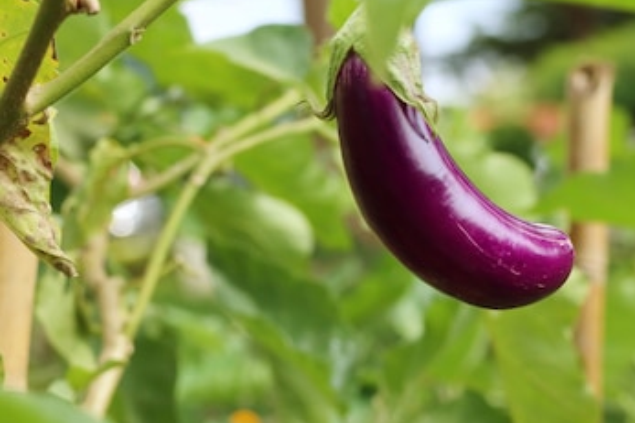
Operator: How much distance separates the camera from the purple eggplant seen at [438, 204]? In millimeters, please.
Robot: 810
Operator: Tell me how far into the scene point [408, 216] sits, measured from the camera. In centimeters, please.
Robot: 80.9
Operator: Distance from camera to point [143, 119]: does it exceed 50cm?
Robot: yep
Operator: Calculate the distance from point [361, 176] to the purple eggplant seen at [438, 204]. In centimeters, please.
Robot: 3.1
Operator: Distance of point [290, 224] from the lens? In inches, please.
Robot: 55.3
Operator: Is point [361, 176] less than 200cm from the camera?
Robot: yep
